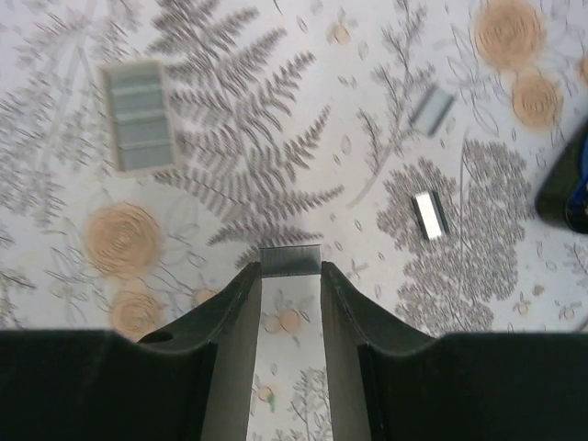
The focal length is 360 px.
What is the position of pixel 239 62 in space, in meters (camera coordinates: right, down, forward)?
(-0.029, -0.085, 0.189)

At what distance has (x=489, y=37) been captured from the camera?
0.645 ft

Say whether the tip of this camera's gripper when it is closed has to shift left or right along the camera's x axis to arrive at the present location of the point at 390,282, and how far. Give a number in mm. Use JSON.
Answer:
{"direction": "right", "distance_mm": 54}

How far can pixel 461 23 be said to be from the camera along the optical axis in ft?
0.641

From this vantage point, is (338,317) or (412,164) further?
(412,164)

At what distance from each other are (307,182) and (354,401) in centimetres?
13.9

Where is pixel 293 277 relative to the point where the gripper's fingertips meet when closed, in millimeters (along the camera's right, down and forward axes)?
(1, 10, 47)

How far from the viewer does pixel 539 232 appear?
0.204 meters

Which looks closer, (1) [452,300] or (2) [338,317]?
(2) [338,317]

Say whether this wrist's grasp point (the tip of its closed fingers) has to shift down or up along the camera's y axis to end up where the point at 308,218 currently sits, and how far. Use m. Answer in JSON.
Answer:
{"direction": "up", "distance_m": 0.023}

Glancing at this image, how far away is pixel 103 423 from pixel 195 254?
162 millimetres

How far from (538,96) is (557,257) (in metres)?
0.092

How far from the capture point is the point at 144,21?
0.606ft

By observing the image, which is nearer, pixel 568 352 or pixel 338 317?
pixel 568 352

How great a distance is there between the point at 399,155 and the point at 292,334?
0.114 meters

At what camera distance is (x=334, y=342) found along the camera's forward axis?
9.5 centimetres

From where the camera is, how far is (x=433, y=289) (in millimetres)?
201

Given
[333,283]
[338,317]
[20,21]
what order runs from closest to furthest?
[338,317]
[333,283]
[20,21]

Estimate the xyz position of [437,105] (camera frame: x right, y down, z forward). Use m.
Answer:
(0.078, -0.065, 0.196)

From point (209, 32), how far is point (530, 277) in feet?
0.730

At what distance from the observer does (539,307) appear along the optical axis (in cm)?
20.6

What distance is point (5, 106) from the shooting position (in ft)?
0.598

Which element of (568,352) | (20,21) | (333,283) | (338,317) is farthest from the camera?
(20,21)

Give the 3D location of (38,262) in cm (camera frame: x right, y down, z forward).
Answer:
(-13.4, 2.0, 18.7)

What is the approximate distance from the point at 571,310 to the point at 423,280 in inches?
3.59

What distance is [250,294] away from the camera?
0.355 feet

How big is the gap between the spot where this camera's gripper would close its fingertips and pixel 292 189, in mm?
58
